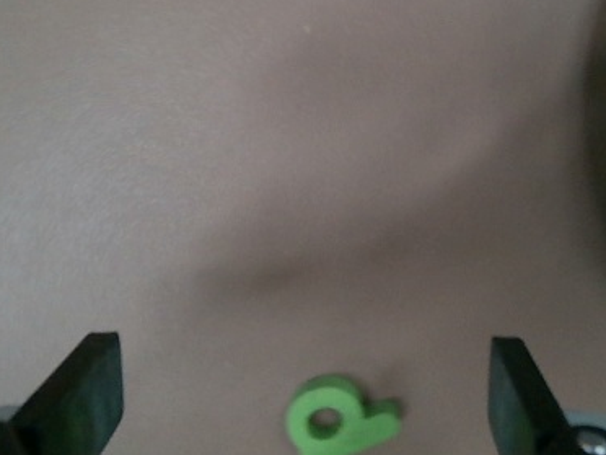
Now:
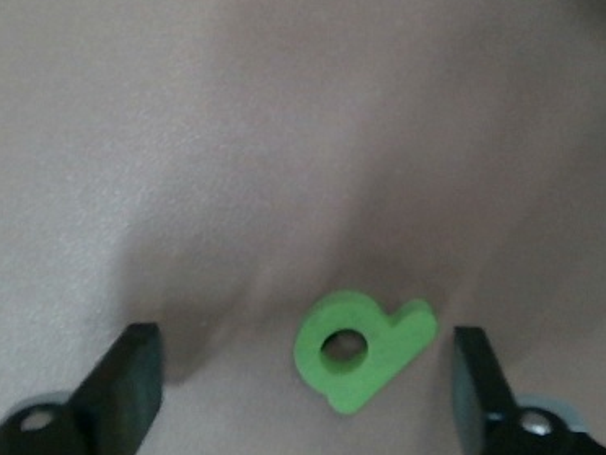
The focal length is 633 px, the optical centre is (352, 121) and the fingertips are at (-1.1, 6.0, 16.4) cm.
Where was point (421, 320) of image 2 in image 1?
[388, 420]
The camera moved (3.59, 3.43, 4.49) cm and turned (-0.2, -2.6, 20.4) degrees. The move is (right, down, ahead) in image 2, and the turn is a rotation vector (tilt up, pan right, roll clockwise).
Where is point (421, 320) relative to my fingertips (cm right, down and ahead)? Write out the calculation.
Match in image 1: (388, 420)
Lens distortion: small
Corrected for the turn = (388, 420) rotated by (0.2, 2.6, -20.4) degrees = (519, 383)
Parallax in x = 519 - 421 = 98 px
Pixels from centre = 519 - 352 = 167 px
Depth = (focal length · move right - pixels from centre · move ahead) / parallax = (633 · 3.59 - 167 · 4.49) / 98 = (2272.47 - 749.83) / 98 = 1522.64 / 98 = 15.5 cm
Right of the camera = (x - centre x) · depth / focal length = (421 - 352) · 15.5 / 633 = 1.7 cm
Down from the camera = (y - centre y) · depth / focal length = (320 - 121) · 15.5 / 633 = 4.9 cm
Offset = (right, down, depth) - fingertips = (1.7, 4.9, 15.5) - (-1.1, 6.0, 16.4) = (2.8, -1.1, -0.9) cm
Is that point where the fingertips would close? maybe
